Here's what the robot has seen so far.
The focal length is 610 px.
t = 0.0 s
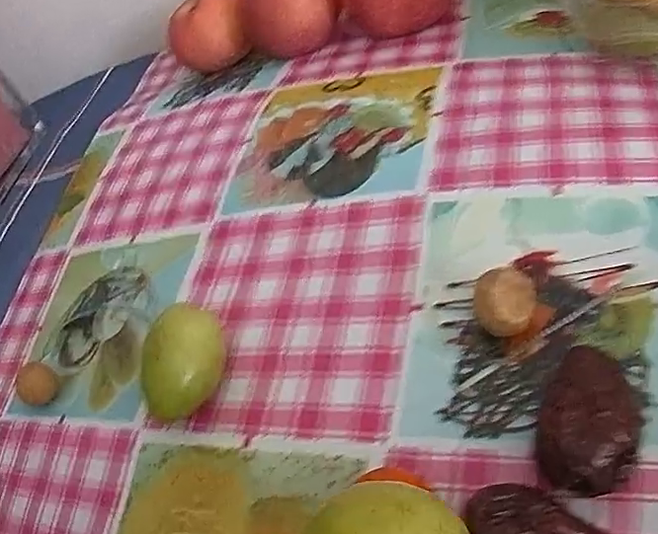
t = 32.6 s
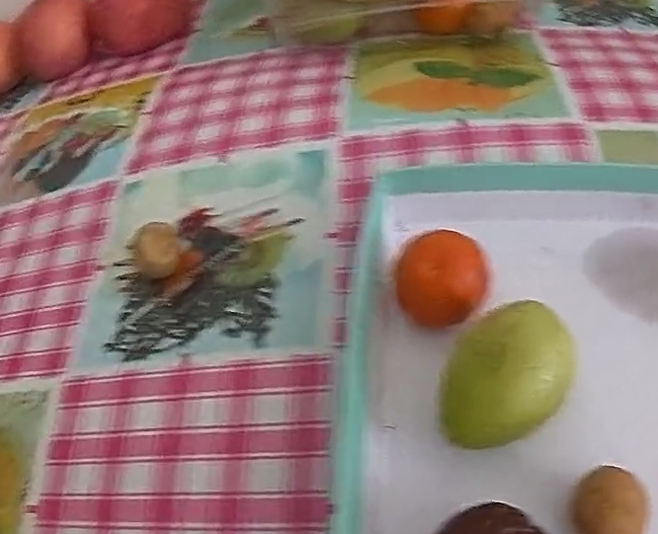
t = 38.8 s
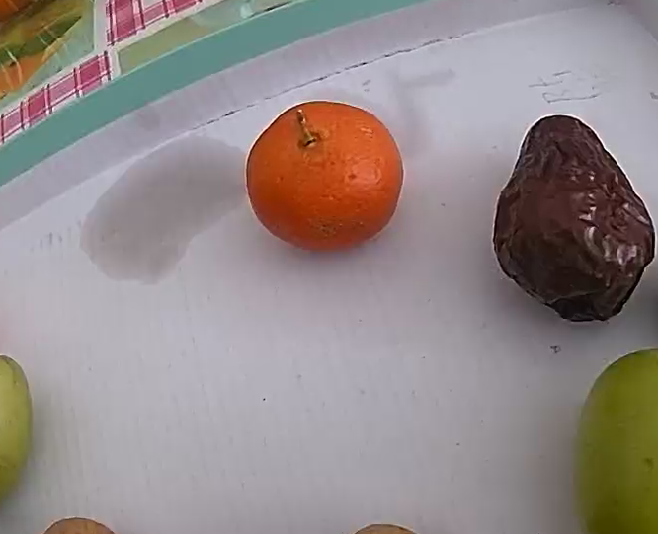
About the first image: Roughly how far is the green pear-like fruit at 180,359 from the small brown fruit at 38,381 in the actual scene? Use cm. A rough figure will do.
About 11 centimeters.

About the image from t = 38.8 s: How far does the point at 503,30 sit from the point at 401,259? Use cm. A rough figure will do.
About 10 centimeters.

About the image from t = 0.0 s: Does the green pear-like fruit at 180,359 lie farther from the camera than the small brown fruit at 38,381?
No.

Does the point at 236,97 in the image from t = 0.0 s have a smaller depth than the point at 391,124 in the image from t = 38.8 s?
No.

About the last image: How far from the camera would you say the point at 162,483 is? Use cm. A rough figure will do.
About 14 centimeters.

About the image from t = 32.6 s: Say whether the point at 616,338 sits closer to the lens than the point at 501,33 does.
Yes.

